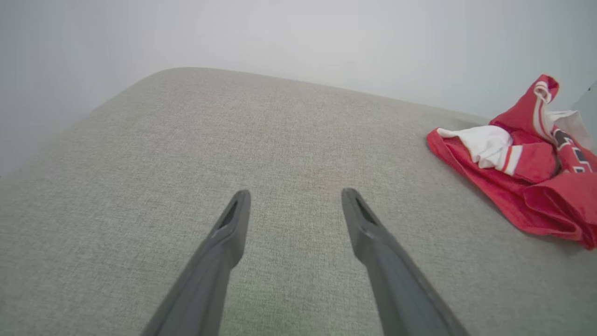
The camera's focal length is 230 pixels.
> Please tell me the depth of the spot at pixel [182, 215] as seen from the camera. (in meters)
approx. 0.189 meters
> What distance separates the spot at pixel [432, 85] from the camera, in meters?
approx. 0.587 meters
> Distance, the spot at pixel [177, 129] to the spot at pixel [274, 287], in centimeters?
approx. 21.4 centimeters
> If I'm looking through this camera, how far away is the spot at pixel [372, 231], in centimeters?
approx. 7.6 centimeters
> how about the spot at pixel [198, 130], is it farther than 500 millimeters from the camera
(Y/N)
N
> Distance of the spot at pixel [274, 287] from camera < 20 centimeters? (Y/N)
Y
